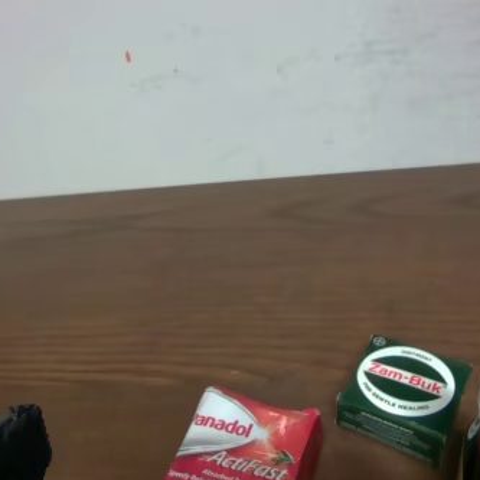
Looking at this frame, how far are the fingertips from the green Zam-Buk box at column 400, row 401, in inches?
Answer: 8 in
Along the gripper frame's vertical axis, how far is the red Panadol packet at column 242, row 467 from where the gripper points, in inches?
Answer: 5 in down
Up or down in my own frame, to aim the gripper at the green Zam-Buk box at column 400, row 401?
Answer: down
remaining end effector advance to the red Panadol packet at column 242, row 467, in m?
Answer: 0.09 m
